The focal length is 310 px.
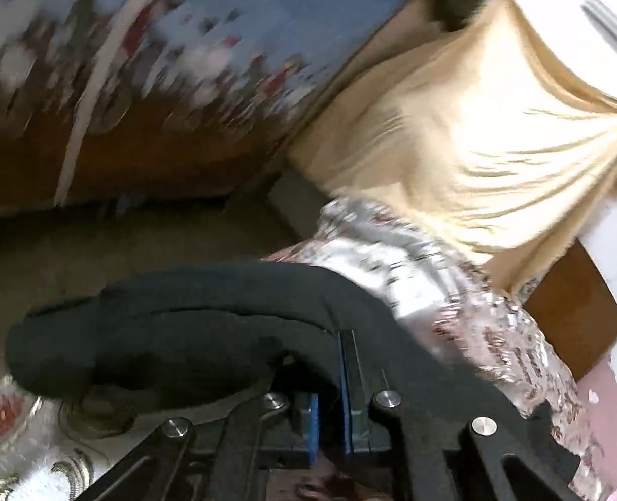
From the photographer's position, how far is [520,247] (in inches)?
41.87

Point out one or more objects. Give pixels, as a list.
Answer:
- black sleeve (170, 327)

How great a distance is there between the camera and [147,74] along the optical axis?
1.350ft

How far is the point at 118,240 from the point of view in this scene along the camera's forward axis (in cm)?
68.8

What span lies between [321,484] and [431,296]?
29.8 cm

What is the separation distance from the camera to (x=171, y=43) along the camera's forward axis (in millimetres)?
394

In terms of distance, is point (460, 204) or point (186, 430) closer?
point (186, 430)

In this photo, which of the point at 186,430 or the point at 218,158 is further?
the point at 218,158

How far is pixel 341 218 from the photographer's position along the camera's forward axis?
2.078ft

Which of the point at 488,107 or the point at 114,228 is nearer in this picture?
the point at 114,228

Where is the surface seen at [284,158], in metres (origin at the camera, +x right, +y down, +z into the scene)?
(-0.093, -0.354, 1.168)

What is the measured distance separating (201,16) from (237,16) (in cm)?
7.4

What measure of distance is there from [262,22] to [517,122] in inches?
43.21

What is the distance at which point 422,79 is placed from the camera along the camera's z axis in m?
0.948

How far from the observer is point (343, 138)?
1.037 m

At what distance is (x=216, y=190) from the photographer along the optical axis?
91.6 centimetres

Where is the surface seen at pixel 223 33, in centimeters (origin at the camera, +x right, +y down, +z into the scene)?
(-15.8, -38.7, 44.3)

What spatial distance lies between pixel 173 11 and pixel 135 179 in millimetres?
376
